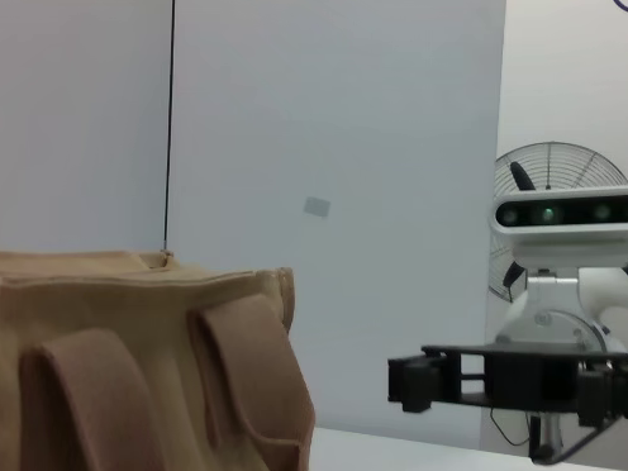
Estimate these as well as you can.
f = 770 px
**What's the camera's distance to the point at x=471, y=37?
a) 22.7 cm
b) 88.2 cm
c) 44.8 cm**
b) 88.2 cm

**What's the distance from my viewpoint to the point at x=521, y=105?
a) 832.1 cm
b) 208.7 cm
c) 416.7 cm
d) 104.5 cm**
b) 208.7 cm

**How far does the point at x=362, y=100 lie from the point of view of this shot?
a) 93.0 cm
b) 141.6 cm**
a) 93.0 cm

